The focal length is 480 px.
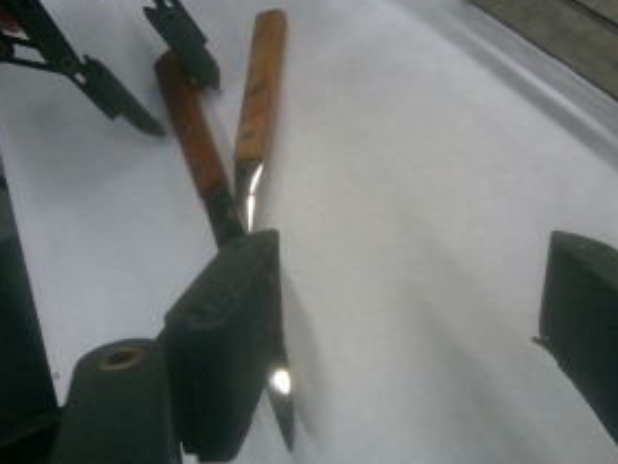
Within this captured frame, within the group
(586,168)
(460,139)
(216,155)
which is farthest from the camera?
(216,155)

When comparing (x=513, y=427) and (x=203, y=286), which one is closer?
(x=203, y=286)

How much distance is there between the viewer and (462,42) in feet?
0.71

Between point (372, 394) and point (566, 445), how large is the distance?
0.196ft

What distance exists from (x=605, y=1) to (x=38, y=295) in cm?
28.0

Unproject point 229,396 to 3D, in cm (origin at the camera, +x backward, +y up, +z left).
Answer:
(-7.2, -2.4, 1.1)

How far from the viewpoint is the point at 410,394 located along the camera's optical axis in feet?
0.50

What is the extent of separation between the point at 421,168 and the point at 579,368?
0.391 ft

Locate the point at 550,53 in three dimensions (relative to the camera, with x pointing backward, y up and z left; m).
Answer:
(-0.193, 0.077, -0.104)

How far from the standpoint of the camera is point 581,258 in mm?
81

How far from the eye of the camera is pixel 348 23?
244 mm

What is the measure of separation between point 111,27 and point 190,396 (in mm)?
287

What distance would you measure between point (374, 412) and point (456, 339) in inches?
1.40

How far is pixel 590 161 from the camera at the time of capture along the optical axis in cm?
16.9

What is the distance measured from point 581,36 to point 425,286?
0.12m

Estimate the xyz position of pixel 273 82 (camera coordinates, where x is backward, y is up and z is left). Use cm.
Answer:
(-22.6, 7.0, 1.5)

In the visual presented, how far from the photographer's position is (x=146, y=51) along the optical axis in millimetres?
278

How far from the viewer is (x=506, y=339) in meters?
0.15

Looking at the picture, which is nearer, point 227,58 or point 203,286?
point 203,286

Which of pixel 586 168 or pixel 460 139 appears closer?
pixel 586 168

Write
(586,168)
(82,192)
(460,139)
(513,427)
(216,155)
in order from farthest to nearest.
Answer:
(82,192)
(216,155)
(460,139)
(586,168)
(513,427)

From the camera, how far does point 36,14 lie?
0.640ft

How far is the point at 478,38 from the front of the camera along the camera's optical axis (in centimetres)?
21.4
